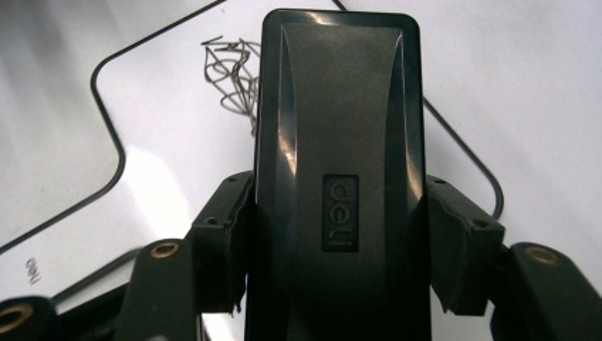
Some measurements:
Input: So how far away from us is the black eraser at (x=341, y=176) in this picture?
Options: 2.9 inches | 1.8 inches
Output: 2.9 inches
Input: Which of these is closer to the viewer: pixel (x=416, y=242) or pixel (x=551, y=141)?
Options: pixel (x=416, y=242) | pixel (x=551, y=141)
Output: pixel (x=416, y=242)
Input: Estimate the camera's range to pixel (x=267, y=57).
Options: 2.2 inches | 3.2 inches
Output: 3.2 inches
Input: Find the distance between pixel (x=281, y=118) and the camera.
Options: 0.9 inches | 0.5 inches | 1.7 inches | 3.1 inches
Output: 3.1 inches
